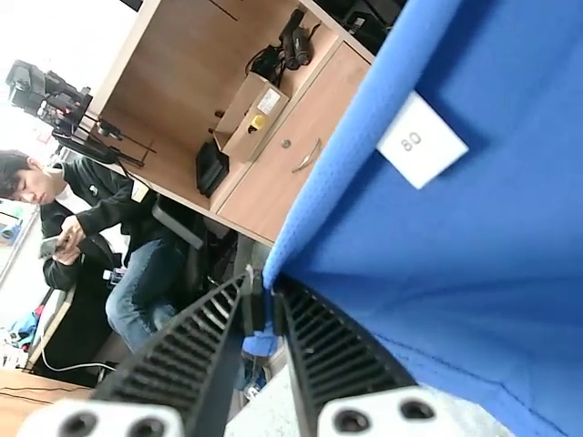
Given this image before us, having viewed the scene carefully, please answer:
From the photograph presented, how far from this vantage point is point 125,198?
62.44 inches

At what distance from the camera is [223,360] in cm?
9.7

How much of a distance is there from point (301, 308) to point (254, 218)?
1081 mm

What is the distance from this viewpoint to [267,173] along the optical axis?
1.114 metres

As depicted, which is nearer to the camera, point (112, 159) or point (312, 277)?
point (312, 277)

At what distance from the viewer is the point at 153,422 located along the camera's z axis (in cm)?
7.2

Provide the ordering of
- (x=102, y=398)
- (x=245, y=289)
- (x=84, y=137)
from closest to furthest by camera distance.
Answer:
1. (x=102, y=398)
2. (x=245, y=289)
3. (x=84, y=137)

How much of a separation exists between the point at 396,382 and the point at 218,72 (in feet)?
4.097

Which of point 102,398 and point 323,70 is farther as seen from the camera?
point 323,70

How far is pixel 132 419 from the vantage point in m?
0.071

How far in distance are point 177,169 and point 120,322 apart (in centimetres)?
60.4

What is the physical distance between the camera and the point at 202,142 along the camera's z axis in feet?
4.366

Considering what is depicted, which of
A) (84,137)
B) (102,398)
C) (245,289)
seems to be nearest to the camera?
(102,398)

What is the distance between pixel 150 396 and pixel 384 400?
0.044 metres

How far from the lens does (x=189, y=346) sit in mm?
95

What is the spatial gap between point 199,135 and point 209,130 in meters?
0.033

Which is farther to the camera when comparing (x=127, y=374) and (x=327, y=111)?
(x=327, y=111)

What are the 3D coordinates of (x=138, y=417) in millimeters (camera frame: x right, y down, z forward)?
(-24, 35, 72)

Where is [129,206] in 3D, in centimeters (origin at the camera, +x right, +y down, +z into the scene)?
(-57.8, -2.7, 159.5)

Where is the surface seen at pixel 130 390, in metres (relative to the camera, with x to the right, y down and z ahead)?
(-0.029, 0.035, 0.082)

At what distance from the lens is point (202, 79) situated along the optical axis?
4.033 ft

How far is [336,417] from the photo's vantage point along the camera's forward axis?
0.237 ft

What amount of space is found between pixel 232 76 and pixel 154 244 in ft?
2.432
